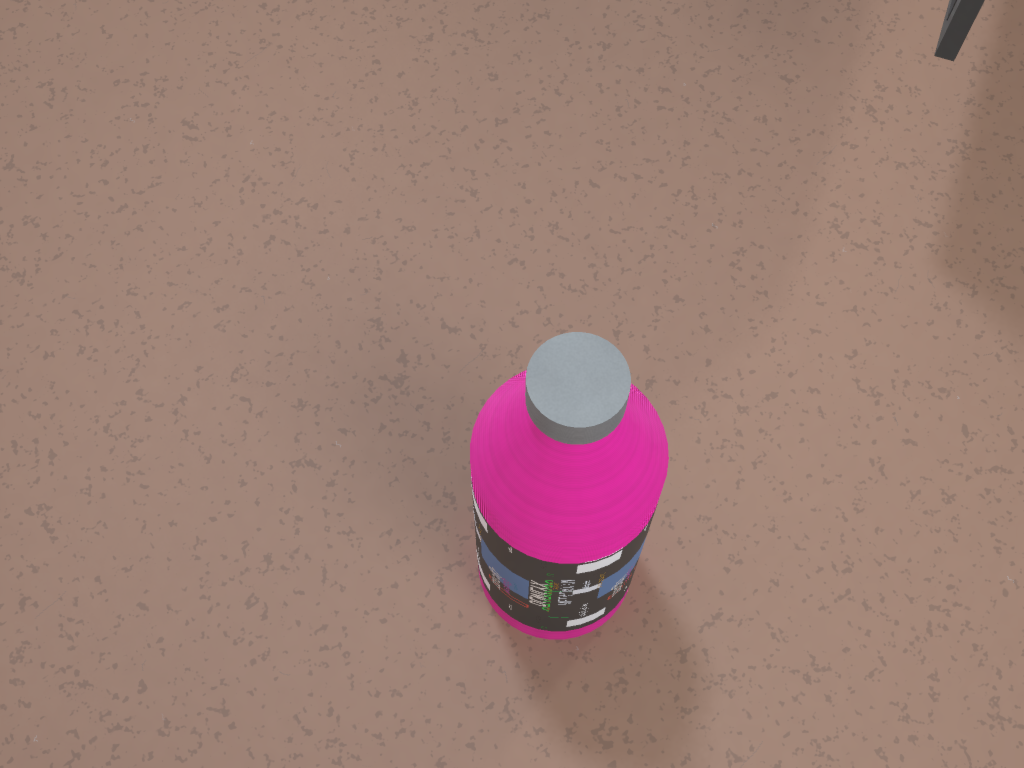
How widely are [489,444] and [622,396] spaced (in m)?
0.058

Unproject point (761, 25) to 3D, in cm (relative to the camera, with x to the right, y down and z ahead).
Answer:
(13.0, -18.6, 63.9)

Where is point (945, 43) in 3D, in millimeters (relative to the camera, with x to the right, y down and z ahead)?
(171, -134, 485)

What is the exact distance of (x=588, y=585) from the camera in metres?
0.433

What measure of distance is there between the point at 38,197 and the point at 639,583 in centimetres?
34.0

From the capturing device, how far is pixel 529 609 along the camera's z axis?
1.538ft

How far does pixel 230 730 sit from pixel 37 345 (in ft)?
0.657

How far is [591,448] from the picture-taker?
36.4 centimetres

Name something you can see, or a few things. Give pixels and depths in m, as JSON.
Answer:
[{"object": "bottle", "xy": [565, 487], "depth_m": 0.373}]

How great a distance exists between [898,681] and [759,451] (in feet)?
0.364

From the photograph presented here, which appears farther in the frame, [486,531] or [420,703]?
[420,703]

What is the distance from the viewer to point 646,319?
56.8 centimetres

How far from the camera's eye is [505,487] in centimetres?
38.4

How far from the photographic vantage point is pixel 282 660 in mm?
502

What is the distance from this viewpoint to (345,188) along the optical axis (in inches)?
23.49

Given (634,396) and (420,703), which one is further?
(420,703)

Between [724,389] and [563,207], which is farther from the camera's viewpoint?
[563,207]

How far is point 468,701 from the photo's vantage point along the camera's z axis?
496 mm
